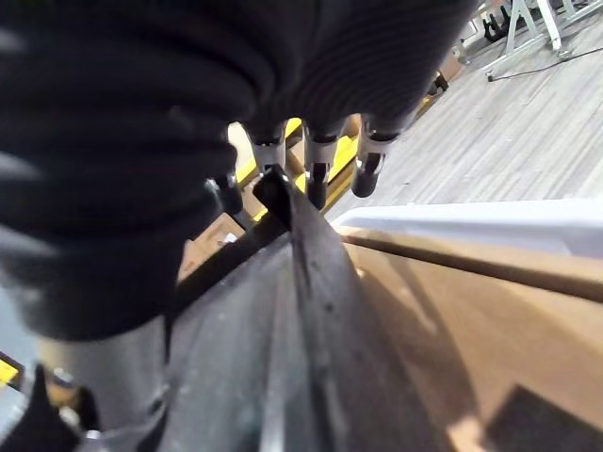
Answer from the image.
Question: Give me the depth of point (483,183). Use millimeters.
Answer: That's 1078 millimeters.

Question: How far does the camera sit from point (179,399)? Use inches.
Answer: Depth: 5.1 inches.

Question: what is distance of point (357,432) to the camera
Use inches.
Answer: About 3.4 inches.

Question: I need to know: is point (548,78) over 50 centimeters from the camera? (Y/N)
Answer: Y

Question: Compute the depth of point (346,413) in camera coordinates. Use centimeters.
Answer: Its depth is about 8.9 centimeters.

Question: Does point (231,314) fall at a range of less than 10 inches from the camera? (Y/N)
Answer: Y

